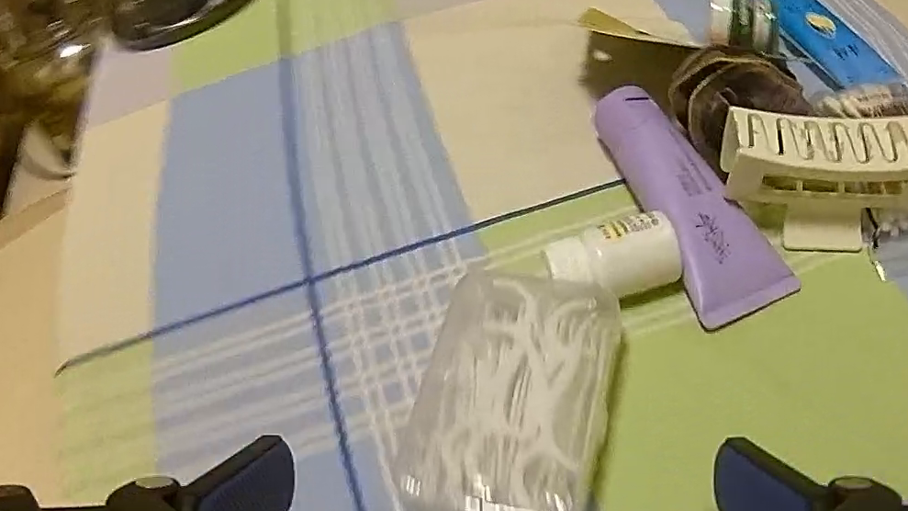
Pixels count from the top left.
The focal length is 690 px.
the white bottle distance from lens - 23.0cm.
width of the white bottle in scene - 2.7cm.
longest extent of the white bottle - 4.5cm.
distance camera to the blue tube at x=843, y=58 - 30.5cm.
